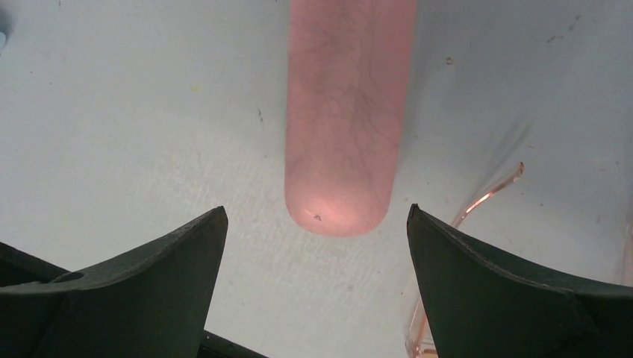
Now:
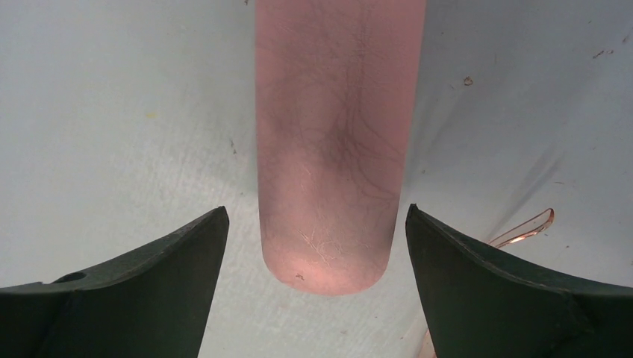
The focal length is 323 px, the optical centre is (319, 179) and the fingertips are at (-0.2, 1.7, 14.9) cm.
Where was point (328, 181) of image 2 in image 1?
[344, 129]
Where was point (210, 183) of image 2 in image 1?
[240, 146]
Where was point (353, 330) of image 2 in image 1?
[358, 285]
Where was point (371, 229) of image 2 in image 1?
[378, 170]
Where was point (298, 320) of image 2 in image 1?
[309, 275]
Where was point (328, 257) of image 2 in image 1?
[341, 197]
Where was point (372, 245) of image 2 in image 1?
[378, 183]
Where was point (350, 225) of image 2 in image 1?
[361, 167]
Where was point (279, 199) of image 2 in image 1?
[304, 147]
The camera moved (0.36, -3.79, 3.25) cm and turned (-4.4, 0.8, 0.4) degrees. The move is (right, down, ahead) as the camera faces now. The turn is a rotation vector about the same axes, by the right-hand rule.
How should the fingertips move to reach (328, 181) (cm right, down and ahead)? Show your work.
In image 1: (344, 129)
Lens distortion: small
With the camera's turn undone = (344, 129) rotated by (4.4, -0.8, -0.4) degrees = (339, 103)
Disparity in y = 103 - 181 = -78 px
Pixels from centre = 103 - 179 = -76 px
Depth = (focal length * move down - pixels from centre * move ahead) / disparity = (323 * (-3.79) - (-76) * 3.25) / (-78) = (-1224.17 - (-247)) / (-78) = -977.17 / (-78) = 12.5 cm
Right of the camera = (x - centre x) * depth / focal length = (328 - 319) * 12.5 / 323 = 0.3 cm
Down from the camera = (y - centre y) * depth / focal length = (181 - 179) * 12.5 / 323 = 0.1 cm
From the fingertips = (right, down, depth) - fingertips = (0.3, 0.1, 12.5) - (-0.2, 1.7, 14.9) = (0.5, -1.6, -2.4) cm
Would the fingertips close on that exact spot? no
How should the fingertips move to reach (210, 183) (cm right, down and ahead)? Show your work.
In image 1: (240, 146)
Lens distortion: small
With the camera's turn undone = (240, 146) rotated by (4.4, -0.8, -0.4) degrees = (234, 121)
Disparity in y = 121 - 183 = -62 px
Pixels from centre = 121 - 179 = -58 px
Depth = (focal length * move down - pixels from centre * move ahead) / disparity = (323 * (-3.79) - (-58) * 3.25) / (-62) = (-1224.17 - (-188.5)) / (-62) = -1035.67 / (-62) = 16.7 cm
Right of the camera = (x - centre x) * depth / focal length = (210 - 319) * 16.7 / 323 = -5.6 cm
Down from the camera = (y - centre y) * depth / focal length = (183 - 179) * 16.7 / 323 = 0.2 cm
From the fingertips = (right, down, depth) - fingertips = (-5.6, 0.2, 16.7) - (-0.2, 1.7, 14.9) = (-5.4, -1.5, 1.8) cm
Would the fingertips close on that exact spot? no
